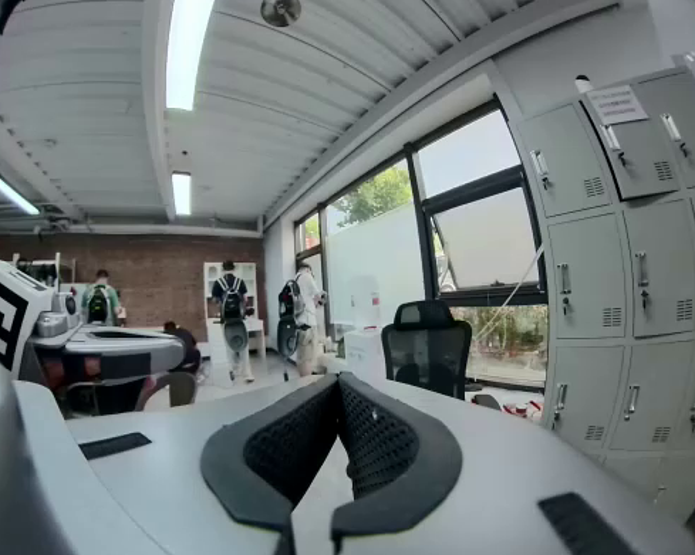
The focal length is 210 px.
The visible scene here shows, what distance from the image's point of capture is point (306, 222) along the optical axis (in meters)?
3.640

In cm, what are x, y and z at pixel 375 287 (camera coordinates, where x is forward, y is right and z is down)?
(176.0, 23.6, 8.3)

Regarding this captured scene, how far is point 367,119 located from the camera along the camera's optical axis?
68.87 inches

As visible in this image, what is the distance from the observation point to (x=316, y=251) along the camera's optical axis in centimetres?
331.3

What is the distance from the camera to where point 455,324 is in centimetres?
112.1

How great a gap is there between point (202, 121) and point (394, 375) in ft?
8.646

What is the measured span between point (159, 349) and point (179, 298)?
4381mm

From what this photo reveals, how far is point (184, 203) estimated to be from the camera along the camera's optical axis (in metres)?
2.339

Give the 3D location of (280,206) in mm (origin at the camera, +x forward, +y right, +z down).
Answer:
(3451, -1143, -1222)

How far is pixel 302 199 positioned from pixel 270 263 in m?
1.610

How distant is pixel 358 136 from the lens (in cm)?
186.4

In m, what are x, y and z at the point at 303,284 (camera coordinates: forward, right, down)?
(2.421, -0.506, 0.083)

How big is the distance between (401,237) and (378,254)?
0.344m

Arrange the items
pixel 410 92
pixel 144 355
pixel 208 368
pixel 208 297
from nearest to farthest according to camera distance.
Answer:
pixel 144 355 → pixel 410 92 → pixel 208 368 → pixel 208 297

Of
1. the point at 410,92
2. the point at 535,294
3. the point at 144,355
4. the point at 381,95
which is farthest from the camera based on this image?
the point at 381,95

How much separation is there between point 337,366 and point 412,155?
2.409 m

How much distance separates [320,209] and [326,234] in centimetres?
42.1

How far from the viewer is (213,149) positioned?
1.937 m

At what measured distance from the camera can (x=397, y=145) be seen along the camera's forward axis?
1.876 meters

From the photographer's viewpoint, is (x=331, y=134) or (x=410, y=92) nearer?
(x=410, y=92)

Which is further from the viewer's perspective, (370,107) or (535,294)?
(370,107)

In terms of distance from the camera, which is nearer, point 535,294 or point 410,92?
point 535,294

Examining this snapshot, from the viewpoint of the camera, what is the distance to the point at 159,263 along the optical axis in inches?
124.84
